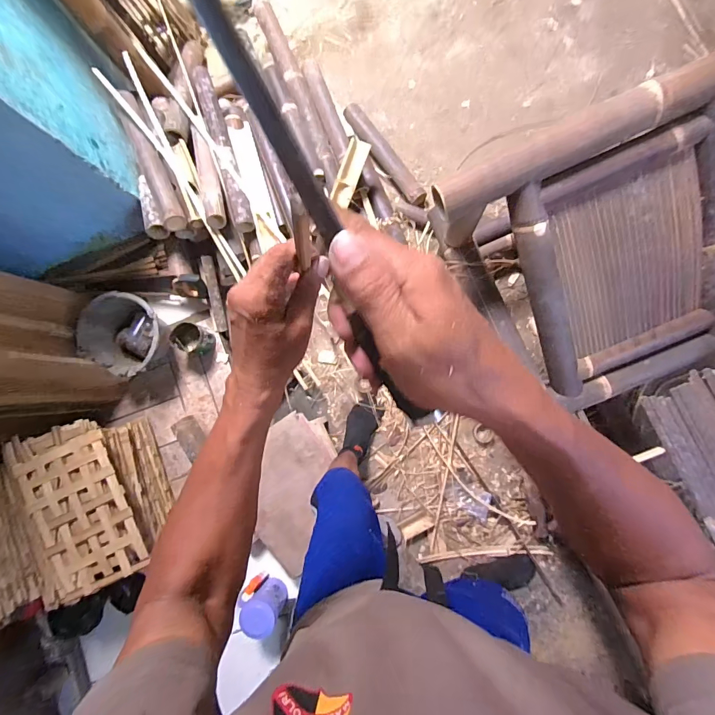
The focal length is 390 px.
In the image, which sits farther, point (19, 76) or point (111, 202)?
point (111, 202)

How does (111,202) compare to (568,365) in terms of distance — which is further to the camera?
(111,202)

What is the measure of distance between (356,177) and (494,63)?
26.83 inches

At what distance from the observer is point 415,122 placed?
1374 millimetres

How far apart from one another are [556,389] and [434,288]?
0.824m

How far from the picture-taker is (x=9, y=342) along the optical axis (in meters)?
1.224

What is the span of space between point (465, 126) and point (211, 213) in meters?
0.911

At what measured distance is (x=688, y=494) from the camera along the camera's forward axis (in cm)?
86.8

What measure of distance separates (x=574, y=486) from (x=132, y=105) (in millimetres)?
1500

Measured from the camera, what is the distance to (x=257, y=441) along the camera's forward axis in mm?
368

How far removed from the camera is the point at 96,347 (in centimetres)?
126.6

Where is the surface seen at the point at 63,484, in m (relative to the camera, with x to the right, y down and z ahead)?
(-0.790, 0.340, 1.046)

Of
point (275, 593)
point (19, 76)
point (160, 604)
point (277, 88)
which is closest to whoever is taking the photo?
point (160, 604)

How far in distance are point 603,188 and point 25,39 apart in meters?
1.340

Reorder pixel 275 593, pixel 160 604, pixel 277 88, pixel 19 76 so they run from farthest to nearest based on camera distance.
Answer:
pixel 277 88 → pixel 275 593 → pixel 19 76 → pixel 160 604

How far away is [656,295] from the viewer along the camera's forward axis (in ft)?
2.770

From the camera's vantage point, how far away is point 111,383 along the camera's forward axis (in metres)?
1.285

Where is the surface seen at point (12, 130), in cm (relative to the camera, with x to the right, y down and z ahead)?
(-85.8, -56.5, 97.0)

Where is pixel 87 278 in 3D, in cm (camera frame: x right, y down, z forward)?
(-98.0, -28.5, 141.1)

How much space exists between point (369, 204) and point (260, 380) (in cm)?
110.2

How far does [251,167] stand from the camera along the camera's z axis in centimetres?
122.1

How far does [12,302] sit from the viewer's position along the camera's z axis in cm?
127.3

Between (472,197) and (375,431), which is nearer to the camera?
(472,197)
